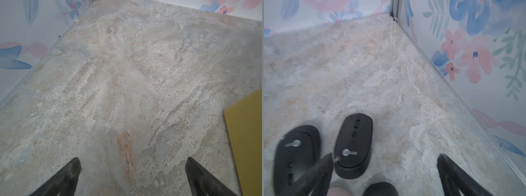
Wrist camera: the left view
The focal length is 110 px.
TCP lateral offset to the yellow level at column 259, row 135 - Right 13.8cm
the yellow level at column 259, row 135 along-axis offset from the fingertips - 2.8cm
